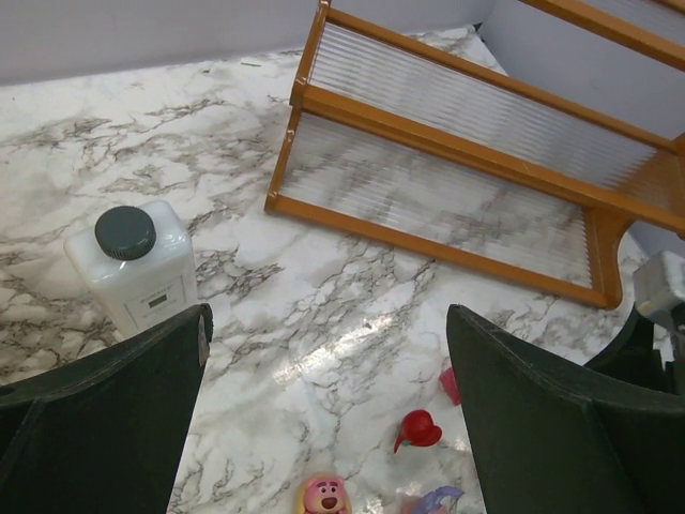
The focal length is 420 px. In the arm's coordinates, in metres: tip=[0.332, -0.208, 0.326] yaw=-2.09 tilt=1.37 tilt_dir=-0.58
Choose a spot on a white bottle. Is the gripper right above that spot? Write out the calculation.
White bottle: pixel (134, 261)
Spot straight below the gripper: (251, 420)
Offset right in the image ~ -0.100 m
Offset up in the image ~ 0.079 m
Image right, in the arm's axes = (cos(yaw), sin(yaw)) = (cos(-2.09), sin(-2.09)) = (-0.496, -0.868)
Image up, in the arm's axes = (-sin(yaw), cos(yaw)) = (0.868, -0.496)
Move = offset right * image right + offset up * image up = -0.100 * (-0.496, -0.868) + 0.079 * (0.868, -0.496) = (0.118, 0.048) m
New position = tip + move = (0.332, -0.208) + (0.118, 0.048) = (0.450, -0.160) m
Length of the move = sqrt(0.118**2 + 0.048**2) = 0.127 m
Lined up (within 0.02 m)? 0.127 >= 0.02, so no
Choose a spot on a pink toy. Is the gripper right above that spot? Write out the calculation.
Pink toy: pixel (322, 495)
Spot straight below the gripper: (251, 420)
Offset right in the image ~ 0.066 m
Offset up in the image ~ -0.064 m
Image right, in the arm's axes = (cos(yaw), sin(yaw)) = (cos(-2.09), sin(-2.09)) = (-0.496, -0.868)
Image up, in the arm's axes = (-sin(yaw), cos(yaw)) = (0.868, -0.496)
Move = offset right * image right + offset up * image up = 0.066 * (-0.496, -0.868) + (-0.064) * (0.868, -0.496) = (-0.088, -0.026) m
New position = tip + move = (0.332, -0.208) + (-0.088, -0.026) = (0.244, -0.234) m
Length of the move = sqrt((-0.088)**2 + (-0.026)**2) = 0.092 m
Lined up (within 0.02 m)? 0.092 >= 0.02, so no
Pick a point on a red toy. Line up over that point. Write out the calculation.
Red toy: pixel (420, 431)
Spot straight below the gripper: (251, 420)
Offset right in the image ~ 0.159 m
Offset up in the image ~ -0.010 m
Image right, in the arm's axes = (cos(yaw), sin(yaw)) = (cos(-2.09), sin(-2.09)) = (-0.496, -0.868)
Image up, in the arm's axes = (-sin(yaw), cos(yaw)) = (0.868, -0.496)
Move = offset right * image right + offset up * image up = 0.159 * (-0.496, -0.868) + (-0.010) * (0.868, -0.496) = (-0.088, -0.133) m
New position = tip + move = (0.332, -0.208) + (-0.088, -0.133) = (0.244, -0.341) m
Length of the move = sqrt((-0.088)**2 + (-0.133)**2) = 0.159 m
Lined up already (within 0.02 m)? 0.159 >= 0.02, so no
